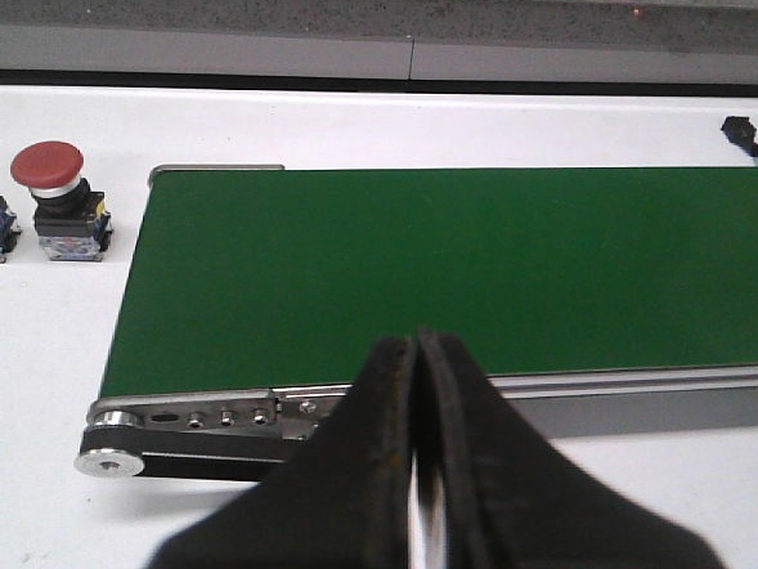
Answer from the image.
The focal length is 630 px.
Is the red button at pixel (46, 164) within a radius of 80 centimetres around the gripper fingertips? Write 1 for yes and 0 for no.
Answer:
1
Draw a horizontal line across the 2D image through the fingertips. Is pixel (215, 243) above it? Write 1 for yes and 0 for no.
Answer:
1
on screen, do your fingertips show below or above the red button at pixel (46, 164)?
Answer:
below
